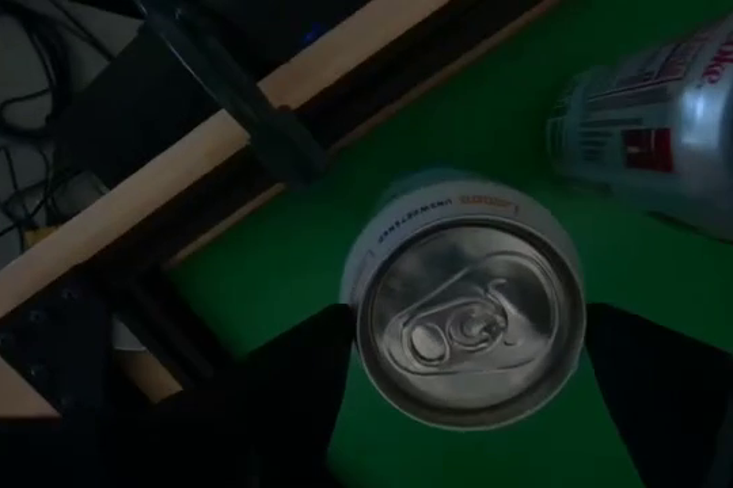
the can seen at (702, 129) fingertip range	2.7 inches.
